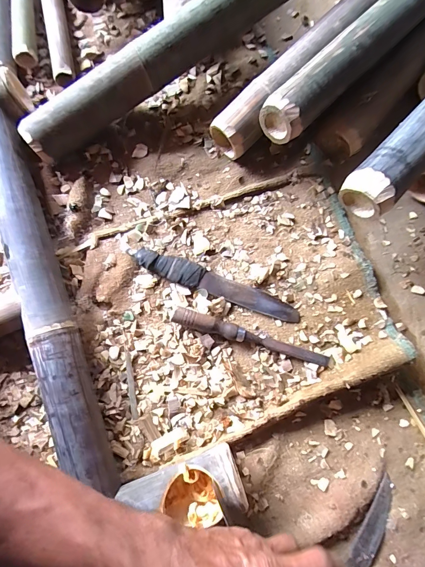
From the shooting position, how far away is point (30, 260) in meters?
0.43

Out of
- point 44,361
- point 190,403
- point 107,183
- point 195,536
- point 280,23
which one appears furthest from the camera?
point 280,23

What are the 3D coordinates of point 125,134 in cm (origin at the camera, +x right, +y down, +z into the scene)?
(-14.6, -24.8, 53.8)

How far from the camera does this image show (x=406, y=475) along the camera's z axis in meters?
0.44

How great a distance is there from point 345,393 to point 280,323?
0.438ft

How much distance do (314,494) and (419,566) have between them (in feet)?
0.50

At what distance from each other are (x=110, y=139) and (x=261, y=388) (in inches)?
18.24

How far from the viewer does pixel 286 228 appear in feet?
1.67

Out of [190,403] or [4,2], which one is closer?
[190,403]

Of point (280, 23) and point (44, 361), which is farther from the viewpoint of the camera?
point (280, 23)

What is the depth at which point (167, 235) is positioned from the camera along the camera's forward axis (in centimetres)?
50.9

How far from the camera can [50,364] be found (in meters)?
0.41

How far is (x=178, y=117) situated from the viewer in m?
0.55

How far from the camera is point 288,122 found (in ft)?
1.42

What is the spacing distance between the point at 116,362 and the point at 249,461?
23.4cm

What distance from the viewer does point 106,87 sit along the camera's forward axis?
1.524 ft

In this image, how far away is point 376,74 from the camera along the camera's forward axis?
49.3cm

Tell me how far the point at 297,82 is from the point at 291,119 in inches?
1.96

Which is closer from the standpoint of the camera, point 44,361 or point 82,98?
point 44,361

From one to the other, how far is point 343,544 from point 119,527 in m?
0.34

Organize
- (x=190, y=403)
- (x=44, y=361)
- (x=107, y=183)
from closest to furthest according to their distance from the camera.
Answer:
(x=44, y=361) → (x=190, y=403) → (x=107, y=183)

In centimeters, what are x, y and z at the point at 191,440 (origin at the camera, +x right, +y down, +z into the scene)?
(-3.0, 22.1, 45.5)

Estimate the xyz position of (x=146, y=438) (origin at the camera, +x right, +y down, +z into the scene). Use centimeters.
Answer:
(-9.2, 21.6, 45.0)
